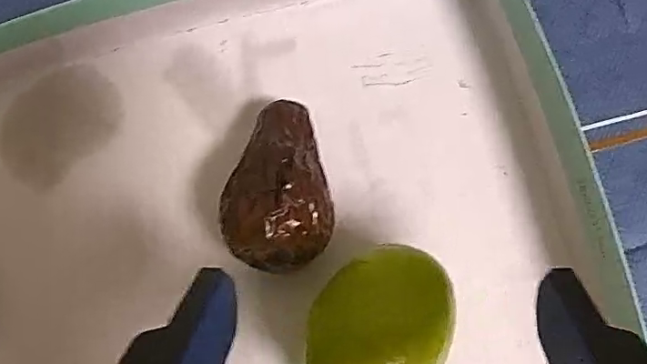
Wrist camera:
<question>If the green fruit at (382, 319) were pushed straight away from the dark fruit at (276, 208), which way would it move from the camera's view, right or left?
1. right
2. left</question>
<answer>1. right</answer>
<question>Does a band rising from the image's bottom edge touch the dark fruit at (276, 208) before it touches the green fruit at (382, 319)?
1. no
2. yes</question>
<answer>1. no</answer>
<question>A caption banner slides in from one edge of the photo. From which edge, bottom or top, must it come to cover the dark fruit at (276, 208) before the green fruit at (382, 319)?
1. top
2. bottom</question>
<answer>1. top</answer>
